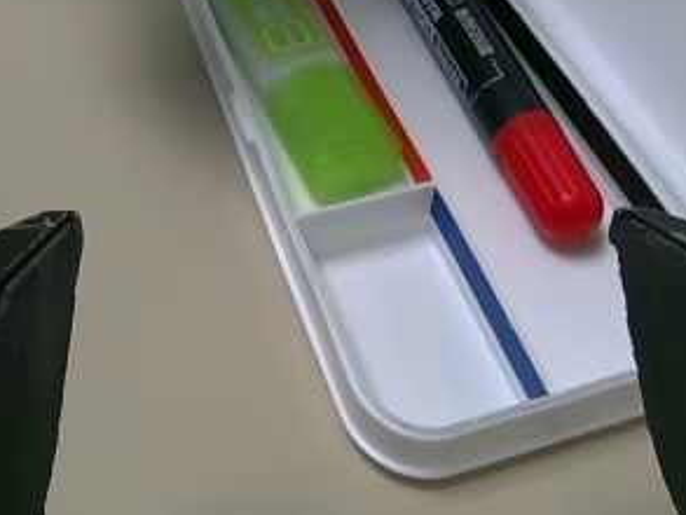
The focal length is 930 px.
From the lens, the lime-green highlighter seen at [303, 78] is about 24.4 centimeters away.
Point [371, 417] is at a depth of 18.6 centimeters.
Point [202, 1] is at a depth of 26.3 centimeters.
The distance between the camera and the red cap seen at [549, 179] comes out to 22.2 centimeters.
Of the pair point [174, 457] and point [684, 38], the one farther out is point [684, 38].
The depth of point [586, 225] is 21.8 centimeters.
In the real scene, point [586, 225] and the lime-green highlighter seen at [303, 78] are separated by 8.2 centimeters, point to point.
